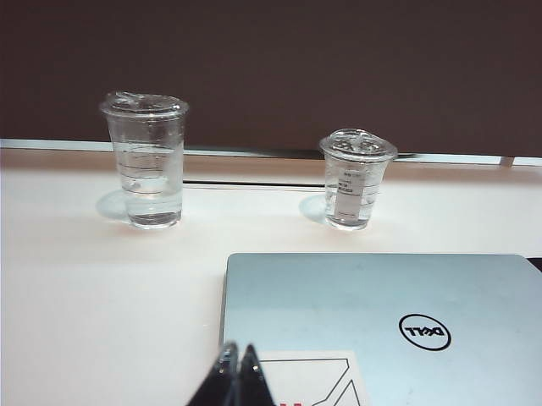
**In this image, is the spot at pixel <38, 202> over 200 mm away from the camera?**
Yes

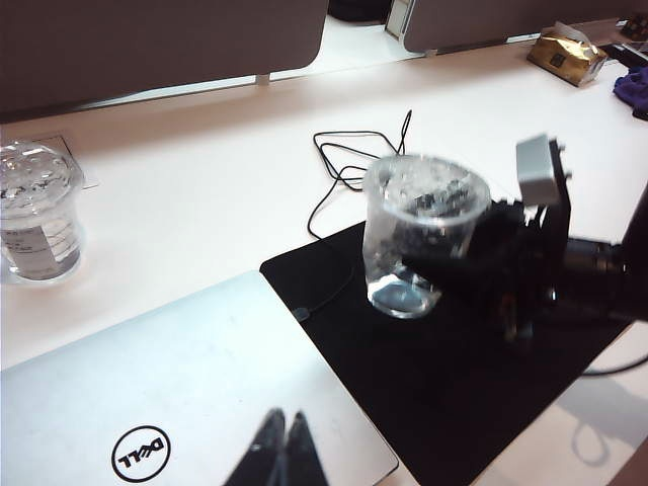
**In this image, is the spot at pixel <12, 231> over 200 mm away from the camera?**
Yes

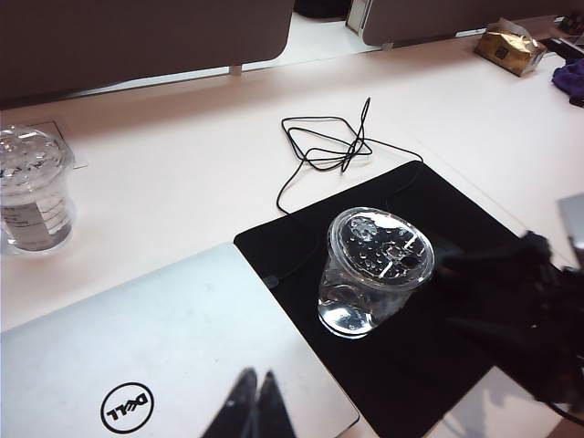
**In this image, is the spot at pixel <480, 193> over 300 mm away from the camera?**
Yes

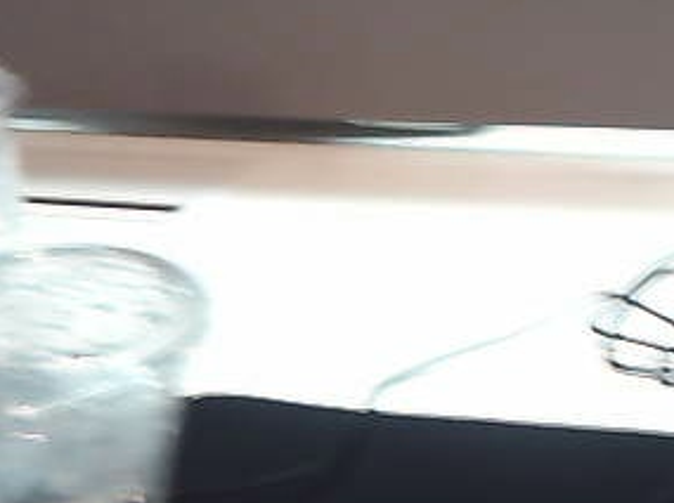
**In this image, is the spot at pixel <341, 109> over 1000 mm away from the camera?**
No

